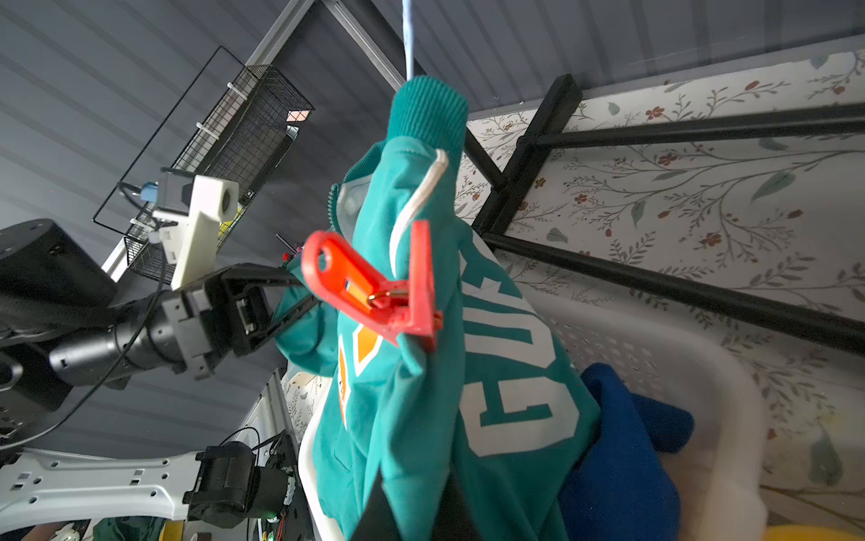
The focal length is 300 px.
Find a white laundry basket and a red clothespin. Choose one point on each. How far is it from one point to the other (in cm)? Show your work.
White laundry basket: at (671, 367), depth ≈ 18.2 cm
Red clothespin: at (394, 307), depth ≈ 8.0 cm
Difference in the image plane ≈ 16.5 cm
Depth difference = 18.2 − 8.0 = 10.2 cm
Distance = √(difference in the image plane² + depth difference²) = √(16.5² + 10.2²) = 19.4 cm
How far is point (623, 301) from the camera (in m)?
0.297
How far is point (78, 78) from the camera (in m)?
0.480
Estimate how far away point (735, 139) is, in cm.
27.9
